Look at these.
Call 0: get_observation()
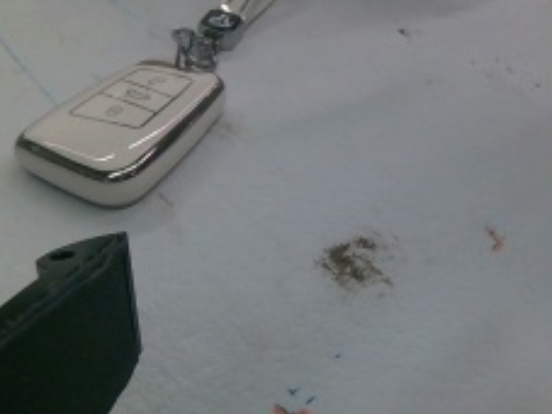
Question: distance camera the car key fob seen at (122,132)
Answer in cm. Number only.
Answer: 17.2

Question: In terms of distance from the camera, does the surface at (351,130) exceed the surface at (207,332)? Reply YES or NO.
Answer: YES

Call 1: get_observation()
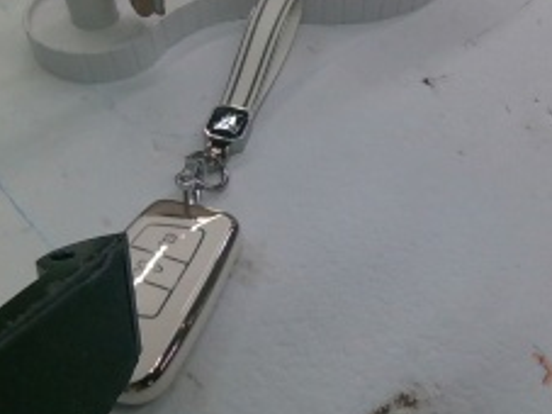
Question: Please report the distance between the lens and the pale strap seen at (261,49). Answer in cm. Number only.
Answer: 23.3

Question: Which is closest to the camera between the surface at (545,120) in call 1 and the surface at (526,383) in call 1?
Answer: surface at (526,383) in call 1

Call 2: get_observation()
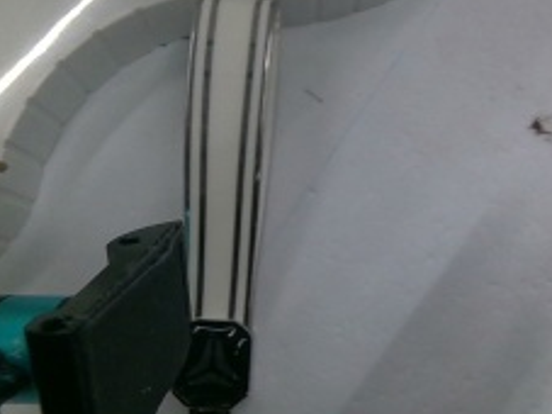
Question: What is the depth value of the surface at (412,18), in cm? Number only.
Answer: 13.7

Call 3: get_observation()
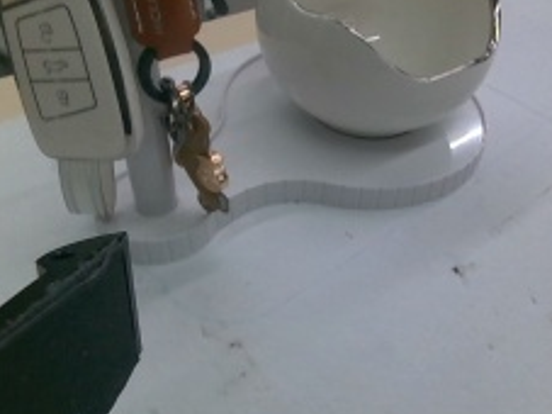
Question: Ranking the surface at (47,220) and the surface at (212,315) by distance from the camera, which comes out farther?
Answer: surface at (47,220)

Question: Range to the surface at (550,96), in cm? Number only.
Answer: 38.3

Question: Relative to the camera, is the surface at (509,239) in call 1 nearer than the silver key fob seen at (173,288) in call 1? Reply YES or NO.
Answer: NO

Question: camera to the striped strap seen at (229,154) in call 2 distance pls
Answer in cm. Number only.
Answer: 11.7

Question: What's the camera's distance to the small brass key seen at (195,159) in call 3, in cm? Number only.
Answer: 23.4

